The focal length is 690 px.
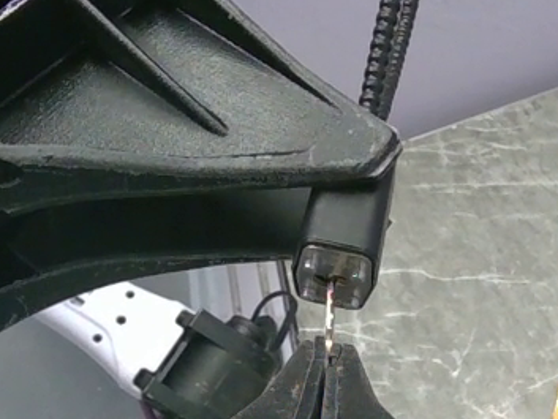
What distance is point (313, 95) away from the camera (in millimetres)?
156

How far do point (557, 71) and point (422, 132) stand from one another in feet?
0.498

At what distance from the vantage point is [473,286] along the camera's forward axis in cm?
57.2

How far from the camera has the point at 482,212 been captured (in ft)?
2.019

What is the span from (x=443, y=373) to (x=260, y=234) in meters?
0.401

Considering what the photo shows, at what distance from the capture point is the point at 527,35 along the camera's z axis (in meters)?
0.666

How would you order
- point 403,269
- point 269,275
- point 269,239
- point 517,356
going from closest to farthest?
point 269,239 → point 517,356 → point 403,269 → point 269,275

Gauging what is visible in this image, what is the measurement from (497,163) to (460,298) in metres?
0.151

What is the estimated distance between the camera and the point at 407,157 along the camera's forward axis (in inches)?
27.05

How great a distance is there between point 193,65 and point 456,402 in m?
0.425

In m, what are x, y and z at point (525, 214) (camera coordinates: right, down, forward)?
(0.222, 0.004, 0.599)

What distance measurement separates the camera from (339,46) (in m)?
0.651

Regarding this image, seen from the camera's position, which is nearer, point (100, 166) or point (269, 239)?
point (100, 166)

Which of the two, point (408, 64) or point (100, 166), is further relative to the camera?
point (408, 64)

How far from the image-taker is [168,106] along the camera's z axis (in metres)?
0.158

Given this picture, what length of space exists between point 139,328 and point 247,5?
11.97 inches

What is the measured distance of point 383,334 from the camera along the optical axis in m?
0.574

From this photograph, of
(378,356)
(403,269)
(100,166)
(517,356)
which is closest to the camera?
(100,166)

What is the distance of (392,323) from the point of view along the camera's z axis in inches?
22.72

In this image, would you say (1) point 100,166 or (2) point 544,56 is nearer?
(1) point 100,166

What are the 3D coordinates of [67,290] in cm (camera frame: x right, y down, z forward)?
(-5.7, 2.2, 19.3)

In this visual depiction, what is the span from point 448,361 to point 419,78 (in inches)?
11.47

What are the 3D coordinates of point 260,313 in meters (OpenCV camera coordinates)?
(-0.016, 0.094, 0.618)
